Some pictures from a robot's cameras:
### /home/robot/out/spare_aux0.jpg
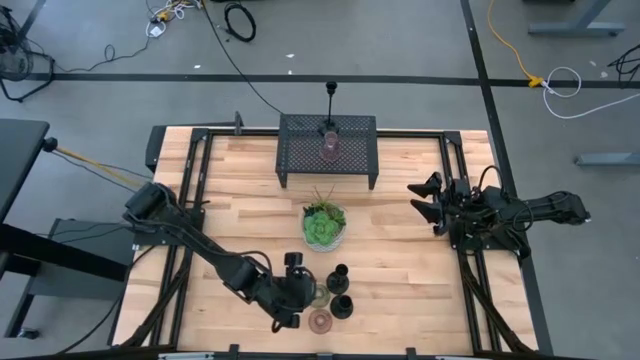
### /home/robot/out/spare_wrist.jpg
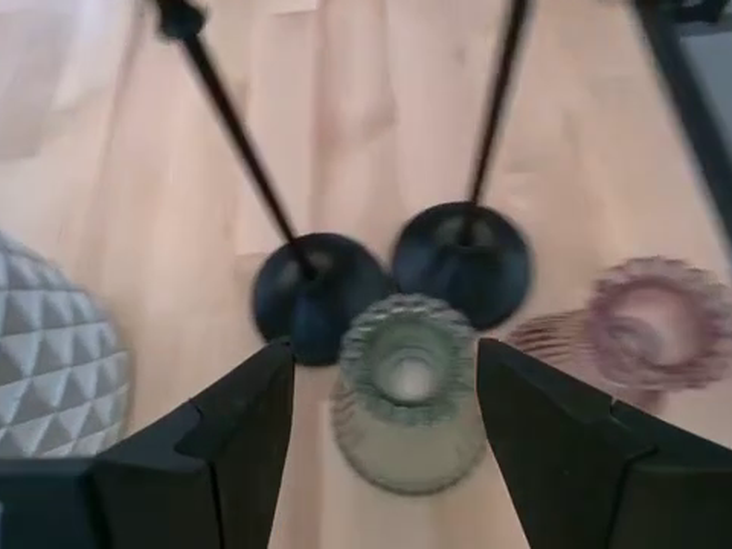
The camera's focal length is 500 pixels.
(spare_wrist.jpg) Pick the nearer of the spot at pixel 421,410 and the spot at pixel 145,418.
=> the spot at pixel 421,410
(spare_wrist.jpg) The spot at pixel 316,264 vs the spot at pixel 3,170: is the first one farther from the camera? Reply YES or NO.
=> NO
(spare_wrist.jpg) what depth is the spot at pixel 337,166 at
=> approximately 28.3 cm
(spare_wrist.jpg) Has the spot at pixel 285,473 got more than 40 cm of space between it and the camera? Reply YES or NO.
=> NO
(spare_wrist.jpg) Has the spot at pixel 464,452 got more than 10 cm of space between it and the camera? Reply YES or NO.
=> YES
